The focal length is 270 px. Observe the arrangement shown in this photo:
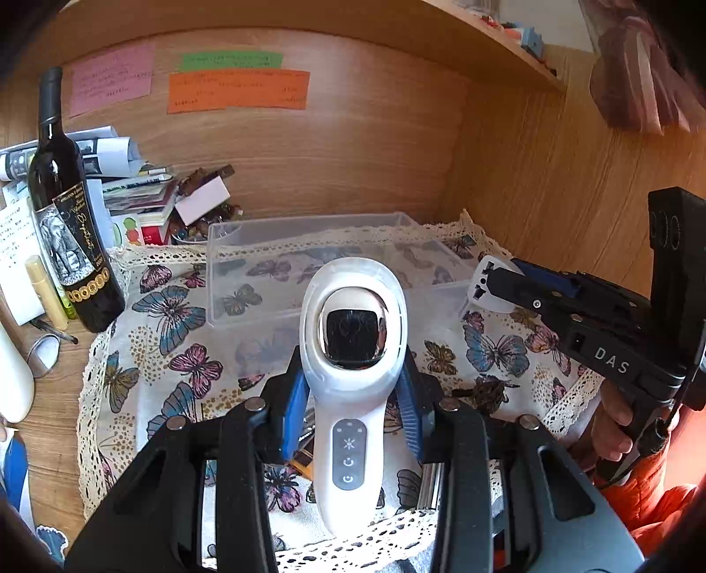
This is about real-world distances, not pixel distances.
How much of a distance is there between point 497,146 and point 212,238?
468mm

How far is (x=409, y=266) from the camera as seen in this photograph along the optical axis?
1.305 ft

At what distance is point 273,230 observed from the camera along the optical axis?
0.32 meters

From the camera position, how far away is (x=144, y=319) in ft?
0.72

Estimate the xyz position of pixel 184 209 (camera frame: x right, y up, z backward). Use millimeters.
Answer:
(-214, 95, -287)

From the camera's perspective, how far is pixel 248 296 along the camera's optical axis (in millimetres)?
290

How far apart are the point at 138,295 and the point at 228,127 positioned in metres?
0.26

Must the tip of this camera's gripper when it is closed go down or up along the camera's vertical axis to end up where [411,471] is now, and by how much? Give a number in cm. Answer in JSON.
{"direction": "down", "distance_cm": 10.6}

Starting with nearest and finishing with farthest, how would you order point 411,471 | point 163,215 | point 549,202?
1. point 411,471
2. point 163,215
3. point 549,202

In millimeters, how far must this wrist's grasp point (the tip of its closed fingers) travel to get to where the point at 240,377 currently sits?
130

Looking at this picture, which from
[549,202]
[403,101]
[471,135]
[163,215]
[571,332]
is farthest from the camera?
[471,135]

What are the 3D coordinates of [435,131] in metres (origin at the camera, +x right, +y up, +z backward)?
(0.157, 0.294, -0.443)

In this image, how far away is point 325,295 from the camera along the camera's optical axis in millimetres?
100

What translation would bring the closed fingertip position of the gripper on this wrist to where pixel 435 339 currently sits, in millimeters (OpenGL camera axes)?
(90, -26, -154)

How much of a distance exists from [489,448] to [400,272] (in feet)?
1.07

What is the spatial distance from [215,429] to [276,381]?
0.03 metres

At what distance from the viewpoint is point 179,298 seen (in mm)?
258

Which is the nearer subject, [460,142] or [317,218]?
[317,218]

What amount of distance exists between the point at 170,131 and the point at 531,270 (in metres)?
0.45

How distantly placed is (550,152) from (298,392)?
0.45 metres

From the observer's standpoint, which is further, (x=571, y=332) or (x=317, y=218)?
(x=317, y=218)

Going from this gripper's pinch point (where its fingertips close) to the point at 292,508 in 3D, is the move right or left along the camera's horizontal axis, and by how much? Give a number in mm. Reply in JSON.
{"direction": "left", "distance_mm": 40}

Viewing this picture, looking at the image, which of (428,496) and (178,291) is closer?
(428,496)

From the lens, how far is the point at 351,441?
0.09 metres

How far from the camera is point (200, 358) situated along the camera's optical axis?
211 mm

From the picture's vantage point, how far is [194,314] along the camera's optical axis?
0.806ft

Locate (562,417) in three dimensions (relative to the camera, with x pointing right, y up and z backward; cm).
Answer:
(22.7, -14.5, -20.2)
